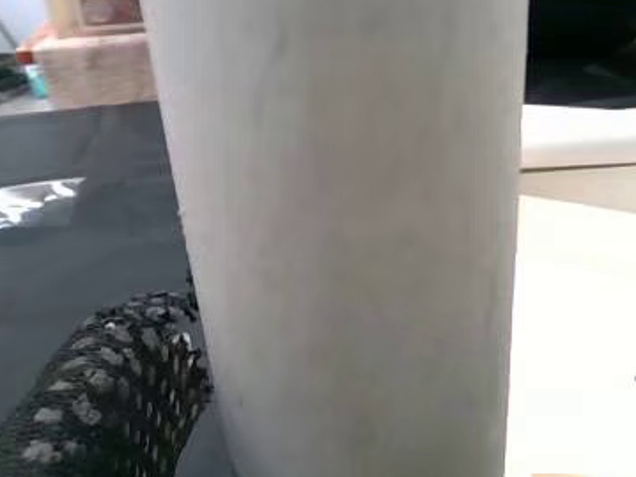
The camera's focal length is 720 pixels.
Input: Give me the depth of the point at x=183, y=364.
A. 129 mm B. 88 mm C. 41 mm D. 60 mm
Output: B
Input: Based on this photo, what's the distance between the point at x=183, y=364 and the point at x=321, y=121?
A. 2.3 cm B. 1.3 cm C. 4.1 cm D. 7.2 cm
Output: C
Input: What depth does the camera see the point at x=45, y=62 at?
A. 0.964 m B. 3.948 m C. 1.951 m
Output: A
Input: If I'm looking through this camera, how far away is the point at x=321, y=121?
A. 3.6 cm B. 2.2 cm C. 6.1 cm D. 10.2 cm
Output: C
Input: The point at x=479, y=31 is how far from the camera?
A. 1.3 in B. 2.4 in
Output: B
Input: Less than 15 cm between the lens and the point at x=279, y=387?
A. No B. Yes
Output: B
